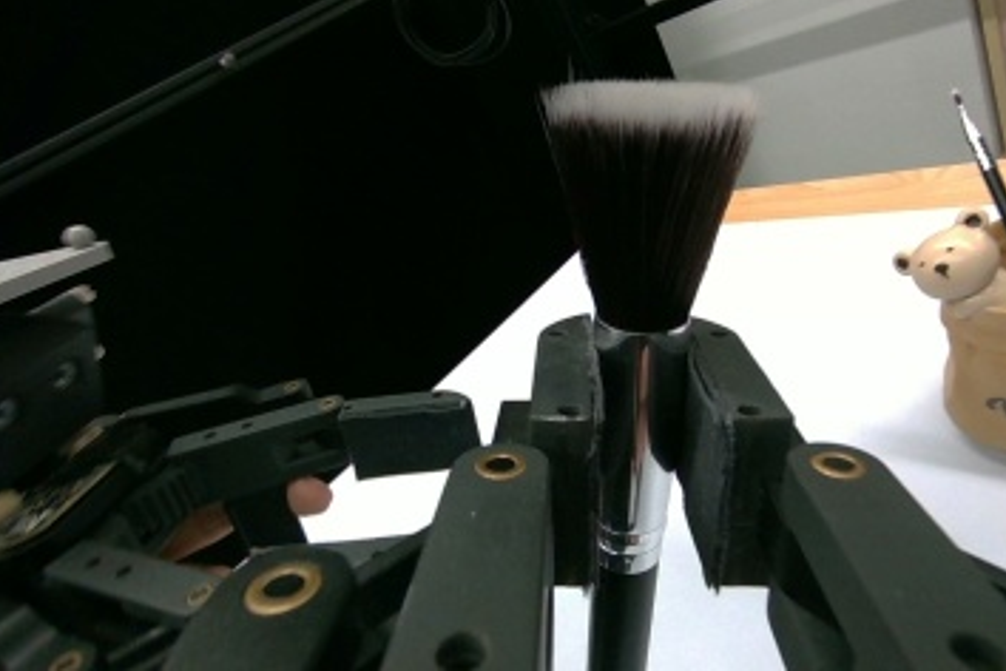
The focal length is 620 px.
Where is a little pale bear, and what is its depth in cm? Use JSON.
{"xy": [953, 265], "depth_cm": 20.9}
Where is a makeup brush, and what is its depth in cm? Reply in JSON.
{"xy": [646, 137], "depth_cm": 7.0}
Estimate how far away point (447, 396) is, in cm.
18.0
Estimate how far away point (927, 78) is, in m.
1.325
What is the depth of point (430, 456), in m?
0.183
